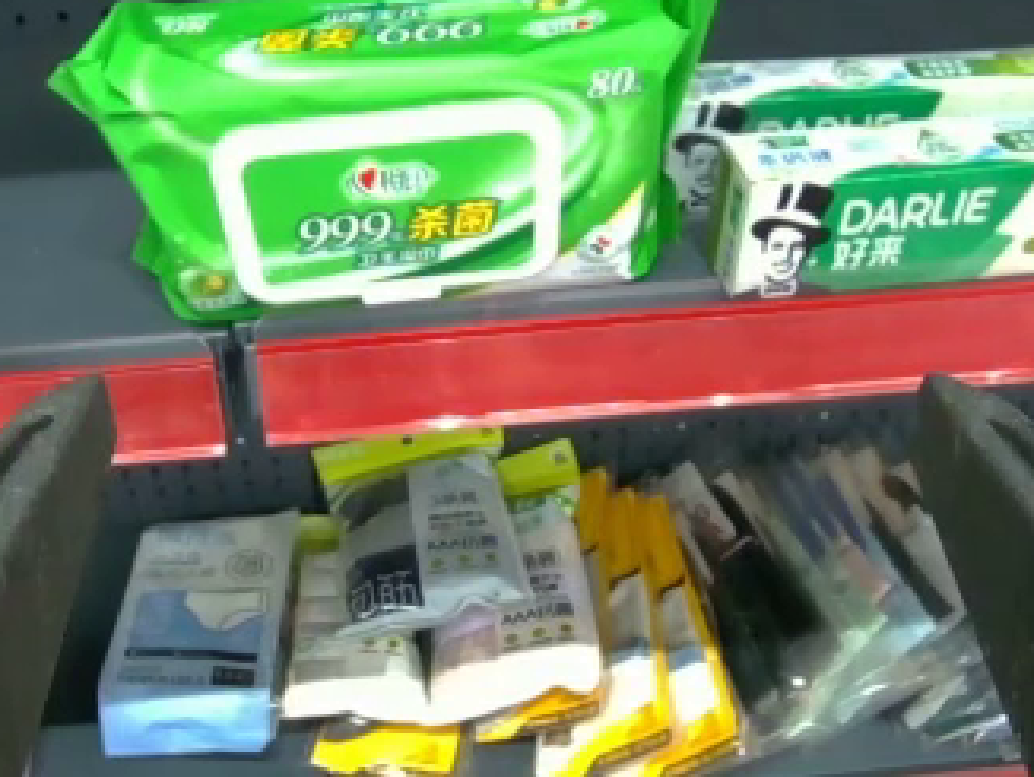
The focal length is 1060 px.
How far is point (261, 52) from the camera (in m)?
0.337
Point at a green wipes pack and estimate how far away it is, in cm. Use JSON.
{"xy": [382, 141], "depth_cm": 33.3}
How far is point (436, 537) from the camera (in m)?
0.727
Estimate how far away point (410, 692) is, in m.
0.724
